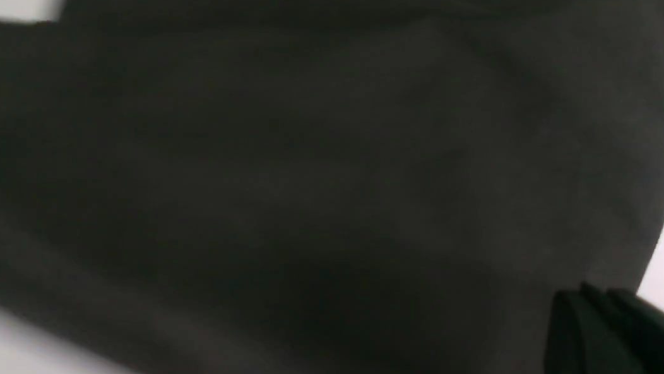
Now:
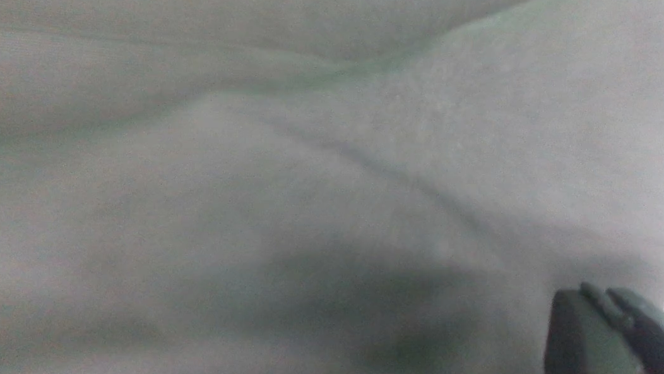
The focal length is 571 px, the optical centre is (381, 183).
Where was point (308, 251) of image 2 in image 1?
[428, 58]
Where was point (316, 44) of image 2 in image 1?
out of view
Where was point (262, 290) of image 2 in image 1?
[399, 83]
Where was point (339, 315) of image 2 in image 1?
[448, 100]
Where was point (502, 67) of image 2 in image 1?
out of view
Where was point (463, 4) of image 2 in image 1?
out of view
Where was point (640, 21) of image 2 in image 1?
out of view
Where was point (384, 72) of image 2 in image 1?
out of view
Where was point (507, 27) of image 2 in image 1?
out of view
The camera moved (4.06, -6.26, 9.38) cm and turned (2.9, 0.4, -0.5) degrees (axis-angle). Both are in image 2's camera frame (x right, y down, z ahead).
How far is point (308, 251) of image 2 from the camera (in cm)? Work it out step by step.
In image 1: (428, 58)
Lens distortion: small
Corrected for the turn = (428, 58) rotated by (-2.9, -0.4, 0.5) degrees = (425, 88)
Disparity in y = 88 - 251 = -163 px
Pixels from centre = 88 - 183 = -95 px
Depth = (focal length * move down - pixels from centre * move ahead) / disparity = (571 * (-6.26) - (-95) * 9.38) / (-163) = (-3574.46 - (-891.1)) / (-163) = -2683.36 / (-163) = 16.5 cm
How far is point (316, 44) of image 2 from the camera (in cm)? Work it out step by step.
In image 1: out of view, so can't triangulate
Estimated depth: about 17.5 cm
